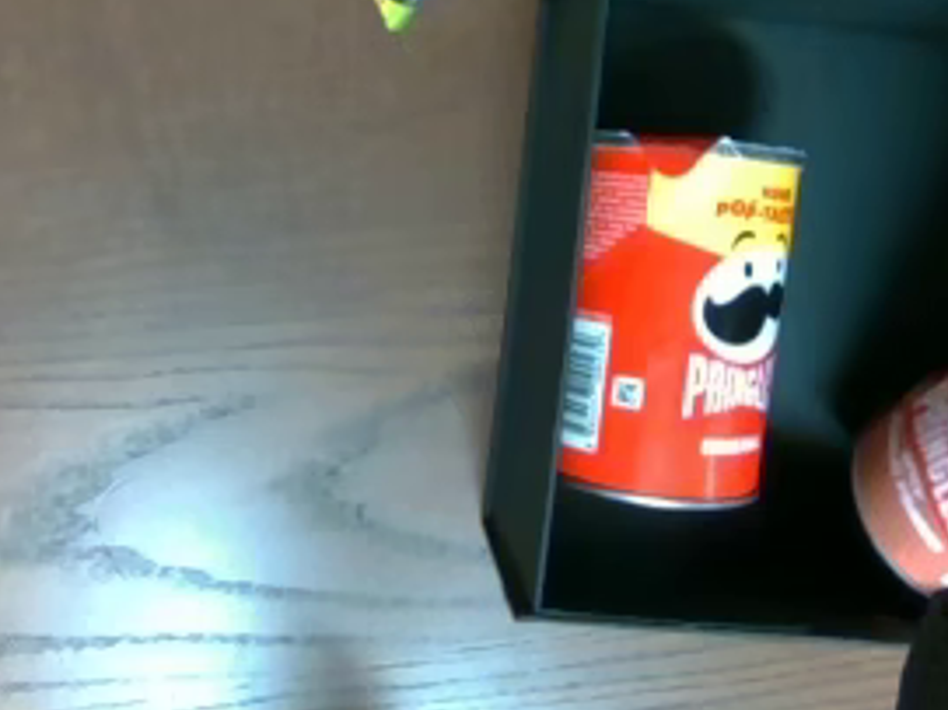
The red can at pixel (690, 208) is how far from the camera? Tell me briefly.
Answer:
Looking through the camera, the red can at pixel (690, 208) is about 306 mm away.
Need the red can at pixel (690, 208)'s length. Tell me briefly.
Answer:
At full length, the red can at pixel (690, 208) measures close to 100 mm.
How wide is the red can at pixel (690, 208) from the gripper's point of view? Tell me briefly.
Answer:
The real width of the red can at pixel (690, 208) is roughly 57 mm.
